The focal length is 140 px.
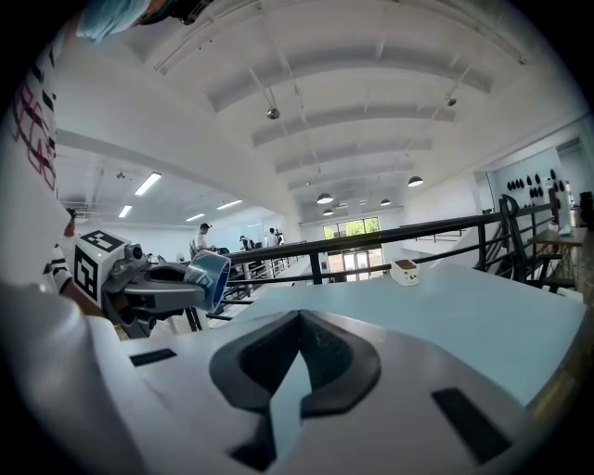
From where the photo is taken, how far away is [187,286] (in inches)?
5.49

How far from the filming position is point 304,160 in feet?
13.525

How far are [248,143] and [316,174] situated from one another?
2.665 meters

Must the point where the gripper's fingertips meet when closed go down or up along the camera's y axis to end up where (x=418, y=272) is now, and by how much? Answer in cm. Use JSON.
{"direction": "down", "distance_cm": 10.3}

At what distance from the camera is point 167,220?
446.8cm

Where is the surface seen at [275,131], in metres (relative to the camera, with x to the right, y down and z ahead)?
(-0.564, -2.617, 2.896)

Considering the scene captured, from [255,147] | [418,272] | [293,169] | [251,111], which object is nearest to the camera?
[418,272]

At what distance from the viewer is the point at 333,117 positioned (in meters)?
2.652

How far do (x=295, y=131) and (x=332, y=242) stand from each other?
3.343 meters

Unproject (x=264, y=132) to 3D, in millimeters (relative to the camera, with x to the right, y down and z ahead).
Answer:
(-809, -2588, 2872)

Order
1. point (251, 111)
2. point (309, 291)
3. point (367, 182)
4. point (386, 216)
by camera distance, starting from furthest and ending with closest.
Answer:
point (386, 216) → point (367, 182) → point (251, 111) → point (309, 291)

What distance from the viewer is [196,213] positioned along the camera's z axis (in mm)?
5257

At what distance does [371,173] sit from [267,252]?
526.5 centimetres

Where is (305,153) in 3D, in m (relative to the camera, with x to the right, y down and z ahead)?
(0.220, -2.586, 3.856)

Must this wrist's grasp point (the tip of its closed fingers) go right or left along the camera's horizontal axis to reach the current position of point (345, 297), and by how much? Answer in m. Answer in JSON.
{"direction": "right", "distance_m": 0.225}

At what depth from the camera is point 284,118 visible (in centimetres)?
258.8

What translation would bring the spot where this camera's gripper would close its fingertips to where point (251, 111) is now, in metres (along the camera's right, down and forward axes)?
(-0.957, -2.646, 2.092)

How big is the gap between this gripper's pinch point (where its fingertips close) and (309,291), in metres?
0.710

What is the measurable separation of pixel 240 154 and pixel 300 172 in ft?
7.436

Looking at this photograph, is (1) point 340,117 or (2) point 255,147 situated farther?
(2) point 255,147

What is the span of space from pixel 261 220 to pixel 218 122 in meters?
3.883

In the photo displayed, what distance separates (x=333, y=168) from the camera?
455.8cm

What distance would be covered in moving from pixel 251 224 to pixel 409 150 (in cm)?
647.8

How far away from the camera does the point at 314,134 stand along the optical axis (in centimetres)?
315.1

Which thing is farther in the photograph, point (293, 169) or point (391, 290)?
point (293, 169)

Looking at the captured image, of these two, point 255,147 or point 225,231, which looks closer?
point 255,147

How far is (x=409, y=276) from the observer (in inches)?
21.28
